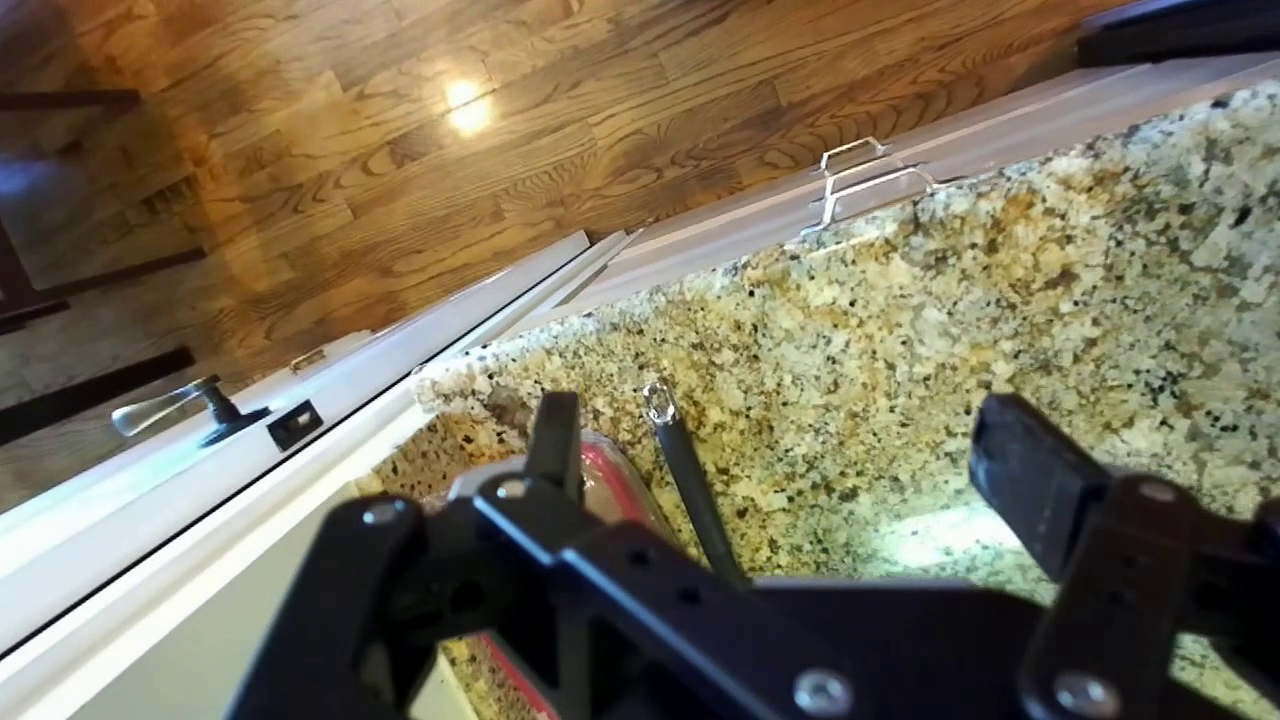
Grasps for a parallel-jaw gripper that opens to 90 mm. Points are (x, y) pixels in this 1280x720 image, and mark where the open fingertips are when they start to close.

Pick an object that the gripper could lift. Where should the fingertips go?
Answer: [[668, 487], [720, 472]]

